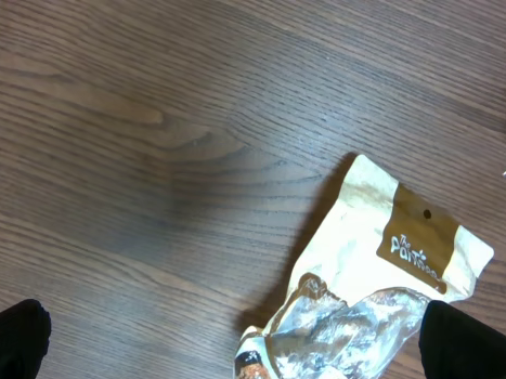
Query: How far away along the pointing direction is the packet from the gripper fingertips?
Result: 14.7 centimeters
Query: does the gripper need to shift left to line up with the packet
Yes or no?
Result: no
